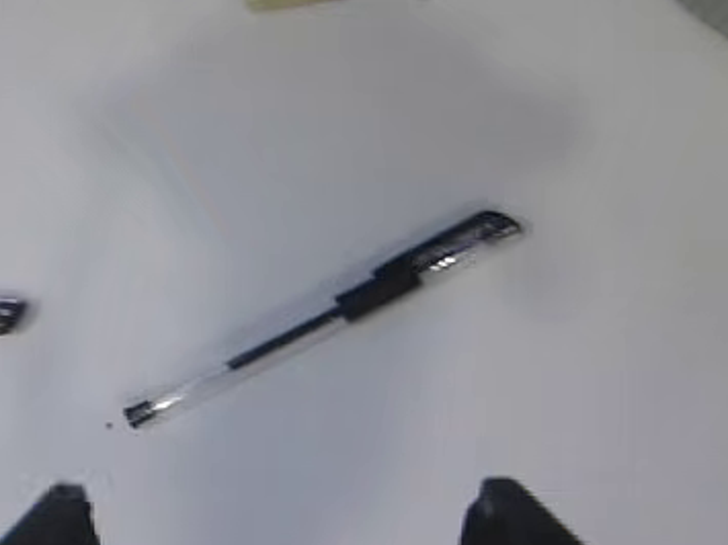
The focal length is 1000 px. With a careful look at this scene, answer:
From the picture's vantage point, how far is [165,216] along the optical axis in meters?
0.354

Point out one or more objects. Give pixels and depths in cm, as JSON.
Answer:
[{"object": "pen", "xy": [322, 320], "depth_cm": 34.8}]

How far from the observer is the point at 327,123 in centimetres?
36.1

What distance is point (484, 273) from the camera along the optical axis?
0.355 meters

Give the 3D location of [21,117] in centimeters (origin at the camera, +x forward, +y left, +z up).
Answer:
(35.7, 12.4, 5.6)

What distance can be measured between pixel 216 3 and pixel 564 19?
4.91 inches

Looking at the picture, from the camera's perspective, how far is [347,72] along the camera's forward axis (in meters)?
0.363

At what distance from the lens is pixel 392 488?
13.55 inches

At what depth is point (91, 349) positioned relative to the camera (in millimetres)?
347

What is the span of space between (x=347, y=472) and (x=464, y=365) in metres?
0.055

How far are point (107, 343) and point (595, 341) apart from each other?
0.169 meters

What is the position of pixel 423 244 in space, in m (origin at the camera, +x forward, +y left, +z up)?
(0.352, -0.020, 0.010)

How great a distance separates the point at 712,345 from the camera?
35.4 cm

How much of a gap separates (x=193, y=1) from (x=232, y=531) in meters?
0.190

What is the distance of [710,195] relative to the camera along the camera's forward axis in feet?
1.184
